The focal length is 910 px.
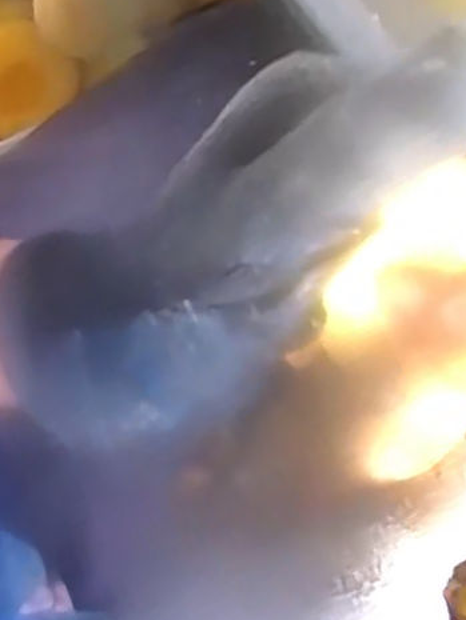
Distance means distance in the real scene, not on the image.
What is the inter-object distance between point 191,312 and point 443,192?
0.197 feet

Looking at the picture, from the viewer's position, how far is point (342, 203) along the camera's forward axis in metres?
0.17

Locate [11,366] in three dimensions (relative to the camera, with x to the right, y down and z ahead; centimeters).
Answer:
(-5.5, 1.4, 22.6)

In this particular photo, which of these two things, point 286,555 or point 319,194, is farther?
point 286,555

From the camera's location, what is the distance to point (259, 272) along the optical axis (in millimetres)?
181

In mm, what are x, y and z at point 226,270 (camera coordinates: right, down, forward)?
(-1, -8, 183)

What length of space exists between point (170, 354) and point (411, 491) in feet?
0.20

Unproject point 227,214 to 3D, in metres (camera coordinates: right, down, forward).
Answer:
(-0.001, -0.020, 0.186)

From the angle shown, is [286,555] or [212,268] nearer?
[212,268]

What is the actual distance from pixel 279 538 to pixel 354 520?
1.9cm

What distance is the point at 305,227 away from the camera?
0.18 meters

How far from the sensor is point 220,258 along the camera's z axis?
0.18 metres

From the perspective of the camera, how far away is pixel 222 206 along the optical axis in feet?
0.62

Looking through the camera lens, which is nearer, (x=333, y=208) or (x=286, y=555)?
(x=333, y=208)

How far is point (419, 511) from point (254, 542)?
0.04 metres

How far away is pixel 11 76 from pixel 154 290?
1.546ft

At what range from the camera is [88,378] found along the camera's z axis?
0.698 feet

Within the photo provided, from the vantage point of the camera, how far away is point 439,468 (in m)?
0.21

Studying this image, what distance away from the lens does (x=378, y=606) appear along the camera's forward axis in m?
0.21

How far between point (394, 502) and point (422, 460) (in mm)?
11

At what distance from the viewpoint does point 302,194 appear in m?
0.18
